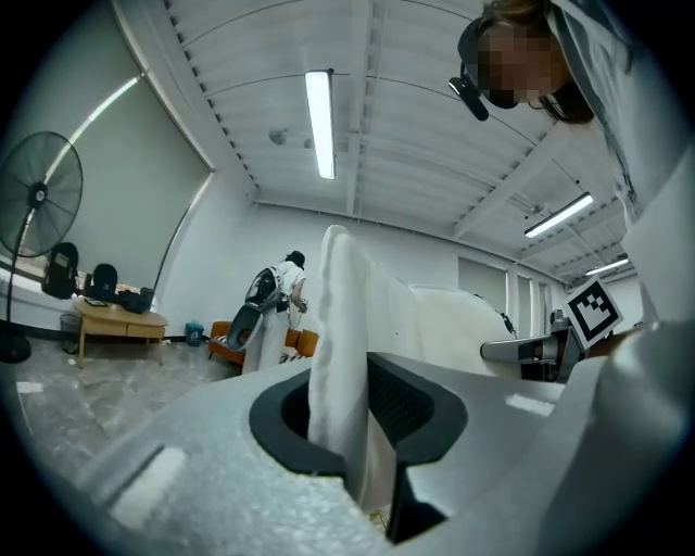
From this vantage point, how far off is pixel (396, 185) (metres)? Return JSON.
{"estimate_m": 2.14}
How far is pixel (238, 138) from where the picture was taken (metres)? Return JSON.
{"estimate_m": 1.67}
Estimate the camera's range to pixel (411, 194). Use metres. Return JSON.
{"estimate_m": 2.25}
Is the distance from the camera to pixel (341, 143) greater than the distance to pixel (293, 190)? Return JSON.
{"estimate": false}
